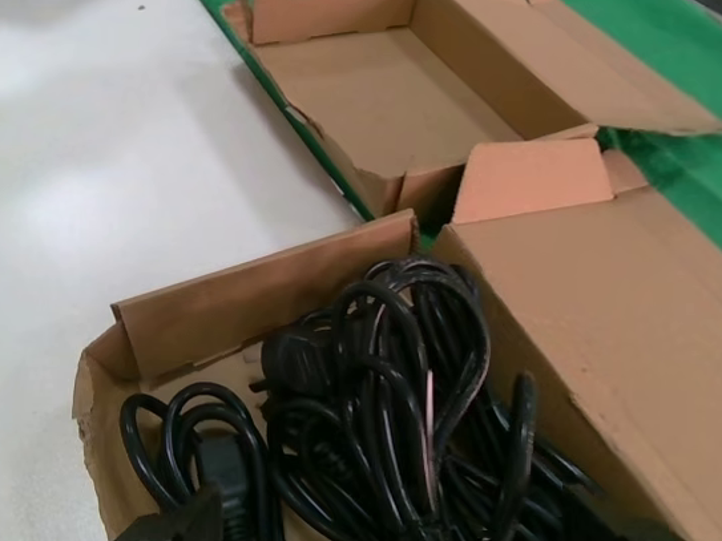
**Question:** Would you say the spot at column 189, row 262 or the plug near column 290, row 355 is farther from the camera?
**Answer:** The spot at column 189, row 262.

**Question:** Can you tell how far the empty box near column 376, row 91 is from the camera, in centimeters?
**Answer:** 46.0 centimeters.

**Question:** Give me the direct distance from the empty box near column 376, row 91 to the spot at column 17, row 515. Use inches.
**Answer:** 15.5 inches.

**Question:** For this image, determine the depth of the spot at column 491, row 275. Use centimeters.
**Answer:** 30.3 centimeters.

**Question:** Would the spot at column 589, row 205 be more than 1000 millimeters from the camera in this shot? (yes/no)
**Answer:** No.

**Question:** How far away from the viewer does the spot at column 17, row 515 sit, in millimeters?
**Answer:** 237 millimeters.

